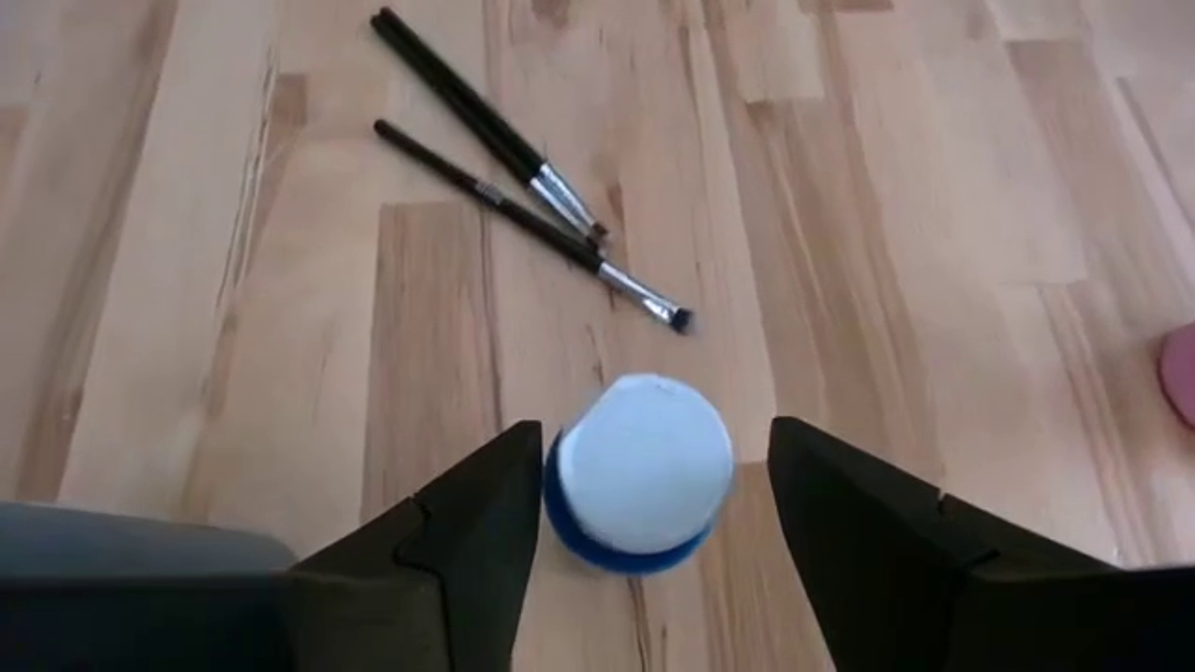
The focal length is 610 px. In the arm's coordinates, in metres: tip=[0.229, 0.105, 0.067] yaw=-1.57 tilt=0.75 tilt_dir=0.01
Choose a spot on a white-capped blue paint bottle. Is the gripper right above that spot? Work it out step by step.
White-capped blue paint bottle: pixel (639, 473)
Where the gripper would land: (668, 442)
Offset right in the picture ≈ -0.006 m
Offset up in the picture ≈ -0.008 m
Picture right, in the arm's axes = (cos(yaw), sin(yaw)) = (cos(-1.57), sin(-1.57)) = (0.001, -1.000)
Picture up, in the arm's axes = (-sin(yaw), cos(yaw)) = (1.000, 0.001)
Move = offset right × picture right + offset up × picture up = -0.006 × (0.001, -1.000) + (-0.008) × (1.000, 0.001) = (-0.008, 0.006) m
New position = tip + move = (0.229, 0.105) + (-0.008, 0.006) = (0.221, 0.111) m
Length of the move = √((-0.008)² + 0.006²) = 0.010 m
Lined up (within 0.02 m)? 0.010 < 0.02, so yes
